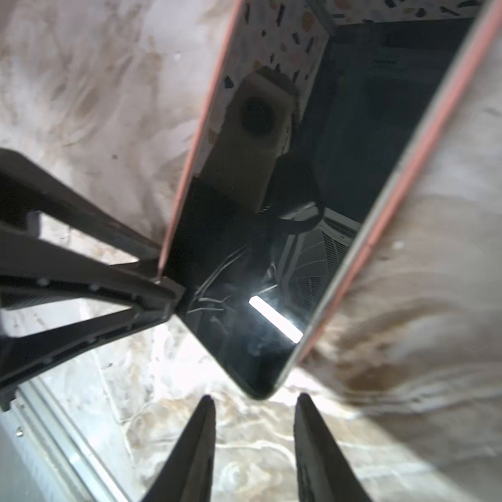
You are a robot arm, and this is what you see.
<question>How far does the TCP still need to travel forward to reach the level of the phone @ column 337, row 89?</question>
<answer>3.1 centimeters forward.</answer>
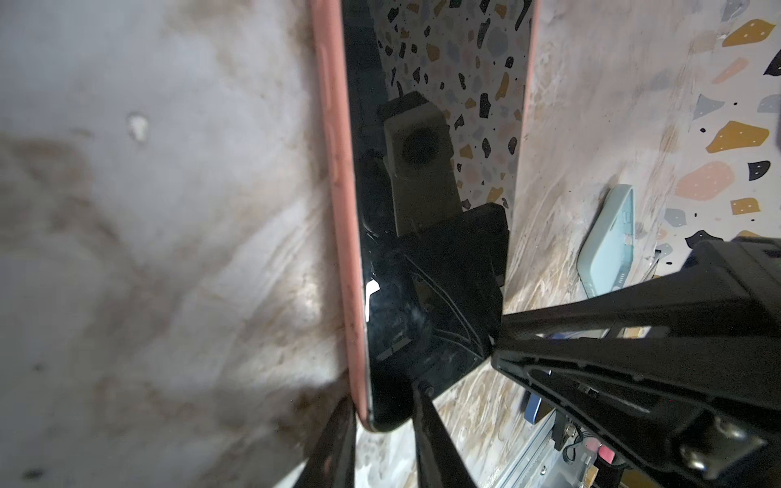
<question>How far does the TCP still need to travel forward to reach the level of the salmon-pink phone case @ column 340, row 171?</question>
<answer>0.7 centimeters forward.</answer>
